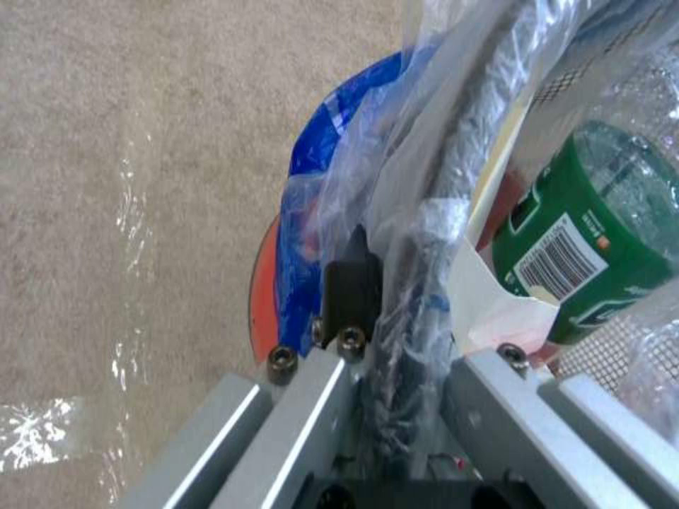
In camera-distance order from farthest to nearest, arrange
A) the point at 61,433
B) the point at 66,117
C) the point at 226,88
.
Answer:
the point at 226,88, the point at 66,117, the point at 61,433

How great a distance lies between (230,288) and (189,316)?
0.178ft

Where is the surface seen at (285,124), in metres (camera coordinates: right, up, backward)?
(-0.082, 0.148, -0.533)

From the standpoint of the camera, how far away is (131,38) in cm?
46.3

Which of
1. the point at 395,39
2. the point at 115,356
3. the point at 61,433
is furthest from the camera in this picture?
the point at 395,39

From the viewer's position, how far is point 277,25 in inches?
22.89

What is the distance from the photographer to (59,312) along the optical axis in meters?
0.347

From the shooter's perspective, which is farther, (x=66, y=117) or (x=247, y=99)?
(x=247, y=99)

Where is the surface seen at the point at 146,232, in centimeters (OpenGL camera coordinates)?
(-22.7, 1.8, -40.5)

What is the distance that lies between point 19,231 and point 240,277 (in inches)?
8.85

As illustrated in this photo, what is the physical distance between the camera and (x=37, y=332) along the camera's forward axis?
334 millimetres

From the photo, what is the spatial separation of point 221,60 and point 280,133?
11.9 centimetres

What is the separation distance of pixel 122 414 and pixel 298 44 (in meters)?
0.484

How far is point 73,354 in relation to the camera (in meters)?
0.342

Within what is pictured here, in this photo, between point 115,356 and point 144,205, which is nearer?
point 115,356

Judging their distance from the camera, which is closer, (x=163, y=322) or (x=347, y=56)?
(x=163, y=322)

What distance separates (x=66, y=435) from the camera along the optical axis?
32.3 centimetres

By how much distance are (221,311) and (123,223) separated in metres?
0.134

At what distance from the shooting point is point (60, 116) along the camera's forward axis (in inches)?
15.63

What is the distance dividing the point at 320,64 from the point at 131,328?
0.429m

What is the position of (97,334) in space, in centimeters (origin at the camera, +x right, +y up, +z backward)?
(-25.0, -6.3, -35.6)

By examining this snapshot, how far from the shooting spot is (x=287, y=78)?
56.1 centimetres

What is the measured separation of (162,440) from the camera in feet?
1.172
